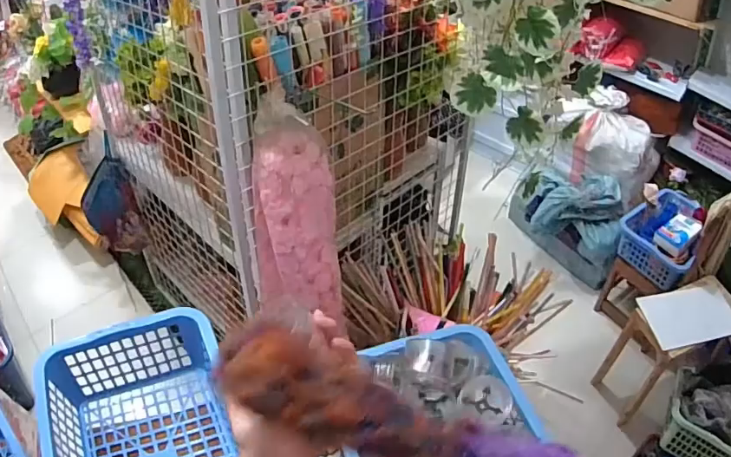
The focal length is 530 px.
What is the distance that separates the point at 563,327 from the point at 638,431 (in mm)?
587

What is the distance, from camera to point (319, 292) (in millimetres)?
1057

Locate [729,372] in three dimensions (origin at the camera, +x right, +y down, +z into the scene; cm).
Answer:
(120.8, 47.9, 140.5)

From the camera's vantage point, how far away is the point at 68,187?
2.104 m

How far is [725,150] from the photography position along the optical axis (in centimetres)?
201.7

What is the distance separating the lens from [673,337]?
4.506 feet

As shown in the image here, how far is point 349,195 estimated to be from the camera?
128.5 cm

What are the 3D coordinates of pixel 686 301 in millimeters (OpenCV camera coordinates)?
(1055, 243, 1503)

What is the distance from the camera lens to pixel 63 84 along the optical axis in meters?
1.923

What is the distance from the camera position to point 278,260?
991 millimetres

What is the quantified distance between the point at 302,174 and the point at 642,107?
1.882 m

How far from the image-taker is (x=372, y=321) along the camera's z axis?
1291 millimetres

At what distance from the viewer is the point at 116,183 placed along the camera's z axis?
5.303 ft

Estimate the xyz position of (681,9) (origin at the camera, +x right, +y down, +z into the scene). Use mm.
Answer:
(1337, -890, 1793)
